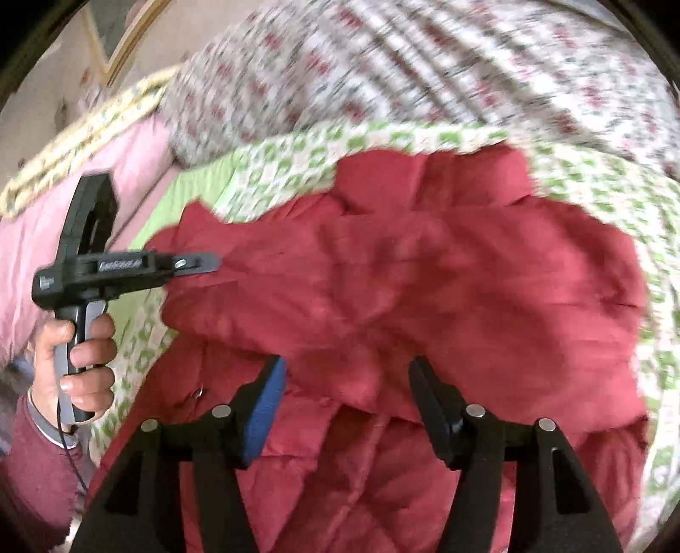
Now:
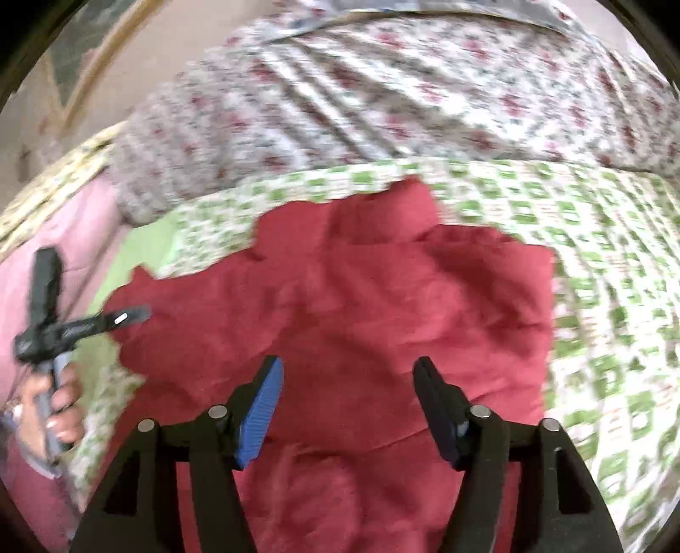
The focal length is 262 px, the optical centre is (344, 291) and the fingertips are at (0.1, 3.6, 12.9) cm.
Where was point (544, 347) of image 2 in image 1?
[636, 329]
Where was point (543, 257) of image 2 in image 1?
[631, 245]
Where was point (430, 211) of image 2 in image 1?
[526, 180]
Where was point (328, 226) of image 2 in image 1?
[423, 179]
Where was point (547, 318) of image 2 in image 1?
[641, 302]
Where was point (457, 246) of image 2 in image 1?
[568, 217]
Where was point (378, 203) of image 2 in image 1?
[478, 163]
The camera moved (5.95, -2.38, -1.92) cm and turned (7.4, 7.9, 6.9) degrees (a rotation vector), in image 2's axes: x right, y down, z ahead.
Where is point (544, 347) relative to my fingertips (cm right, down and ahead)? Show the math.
Same point in image 1: (636, 329)
Lens distortion: too large to triangulate
Depth by eye ≈ 14.7 cm
Right of the camera ≈ 14.6 cm
Down from the camera ≈ 4.1 cm
Offset = (right, down, depth) − fingertips = (14.6, 4.1, 14.7) − (0.1, 3.6, 12.9) = (14.5, 0.5, 1.8) cm
Is that point where the fingertips would close? no
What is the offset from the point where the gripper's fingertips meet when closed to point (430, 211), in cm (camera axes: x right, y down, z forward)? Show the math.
Same point in image 1: (526, 180)
Lens distortion: too large to triangulate
Depth by eye ≈ 29.6 cm
Right of the camera ≈ 10.4 cm
Down from the camera ≈ -9.7 cm
Offset = (right, down, depth) − fingertips = (10.4, -9.7, 29.6) − (0.1, 3.6, 12.9) = (10.3, -13.3, 16.7) cm
Is that point where the fingertips would close? no
